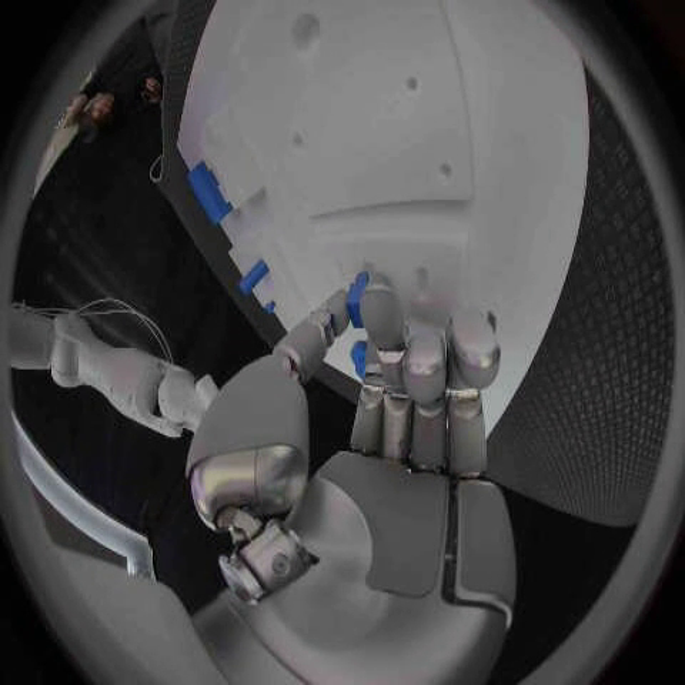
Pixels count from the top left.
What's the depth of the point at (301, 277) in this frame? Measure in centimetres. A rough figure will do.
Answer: about 19 cm
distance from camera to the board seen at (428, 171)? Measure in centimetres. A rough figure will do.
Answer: about 6 cm
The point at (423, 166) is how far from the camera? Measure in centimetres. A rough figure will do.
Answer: about 6 cm
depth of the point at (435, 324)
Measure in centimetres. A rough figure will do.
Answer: about 12 cm
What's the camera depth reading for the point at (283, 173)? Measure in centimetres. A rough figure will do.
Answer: about 11 cm
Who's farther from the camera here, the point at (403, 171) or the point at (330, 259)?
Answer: the point at (330, 259)
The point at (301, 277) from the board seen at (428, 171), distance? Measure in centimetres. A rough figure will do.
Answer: about 15 cm
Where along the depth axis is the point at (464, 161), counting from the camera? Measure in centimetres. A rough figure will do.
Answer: about 5 cm
